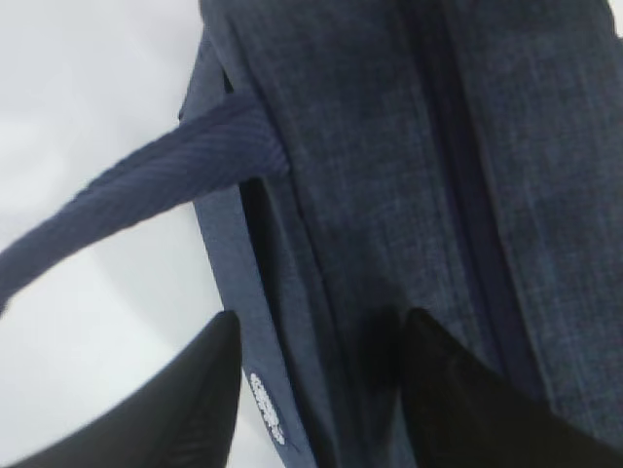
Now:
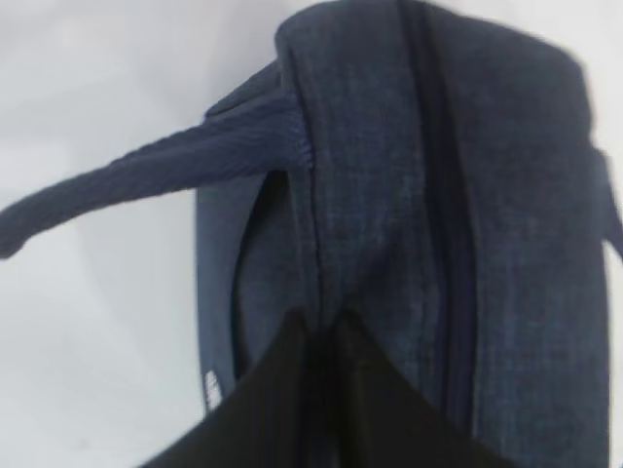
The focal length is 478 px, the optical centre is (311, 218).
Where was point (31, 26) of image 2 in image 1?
out of view
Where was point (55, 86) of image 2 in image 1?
out of view
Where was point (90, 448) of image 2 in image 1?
out of view
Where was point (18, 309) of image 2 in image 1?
out of view
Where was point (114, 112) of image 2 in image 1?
[21, 83]
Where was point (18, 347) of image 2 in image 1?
out of view
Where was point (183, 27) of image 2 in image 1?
out of view
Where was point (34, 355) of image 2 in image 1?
out of view
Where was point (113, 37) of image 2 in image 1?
out of view
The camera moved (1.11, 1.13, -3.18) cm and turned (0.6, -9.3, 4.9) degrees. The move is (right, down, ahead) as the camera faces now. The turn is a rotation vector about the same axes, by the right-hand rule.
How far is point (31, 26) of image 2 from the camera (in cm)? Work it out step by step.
In image 1: out of view, so can't triangulate
Depth by eye ~ 32.0 cm
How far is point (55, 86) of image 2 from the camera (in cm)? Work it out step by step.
In image 1: out of view, so can't triangulate
Depth by eye ~ 31.9 cm
